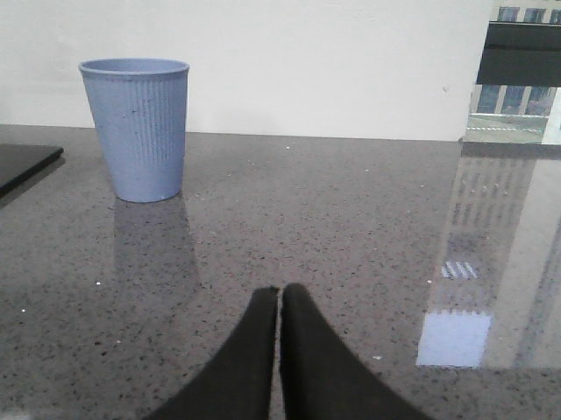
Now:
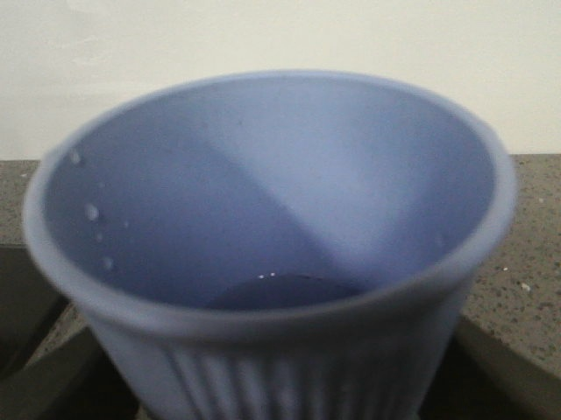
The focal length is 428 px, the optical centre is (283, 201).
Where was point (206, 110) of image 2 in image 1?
[124, 66]
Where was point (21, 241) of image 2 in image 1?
[16, 150]
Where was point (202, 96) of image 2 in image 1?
[124, 61]
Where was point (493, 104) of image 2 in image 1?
[273, 111]
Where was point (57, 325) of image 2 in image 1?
[43, 172]
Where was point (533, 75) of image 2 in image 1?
[289, 98]
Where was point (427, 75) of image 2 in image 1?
[241, 94]
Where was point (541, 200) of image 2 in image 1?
[283, 149]
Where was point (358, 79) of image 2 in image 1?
[171, 62]
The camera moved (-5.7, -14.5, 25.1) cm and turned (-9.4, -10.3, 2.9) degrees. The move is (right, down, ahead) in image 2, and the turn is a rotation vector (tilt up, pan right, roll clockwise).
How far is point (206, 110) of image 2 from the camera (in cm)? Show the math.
In image 1: (124, 66)
Lens distortion: small
Corrected for the turn = (124, 66) rotated by (9.4, 10.3, -2.9) degrees = (191, 0)
Shift in y = 0 − 110 = -110 px
Pixels from centre = 0 − 201 = -201 px
Depth = (focal length × move down − pixels from centre × move ahead) ÷ shift = (428 × (-14.5) − (-201) × 25.1) ÷ (-110) = (-6206 − (-5045.1)) ÷ (-110) = -1160.9 ÷ (-110) = 10.6 cm
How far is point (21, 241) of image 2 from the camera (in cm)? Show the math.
In image 1: (16, 150)
Lens distortion: small
Corrected for the turn = (16, 150) rotated by (9.4, 10.3, -2.9) degrees = (103, 96)
Shift in y = 96 − 241 = -145 px
Pixels from centre = 96 − 201 = -105 px
Depth = (focal length × move down − pixels from centre × move ahead) ÷ shift = (428 × (-14.5) − (-105) × 25.1) ÷ (-145) = (-6206 − (-2635.5)) ÷ (-145) = -3570.5 ÷ (-145) = 24.6 cm
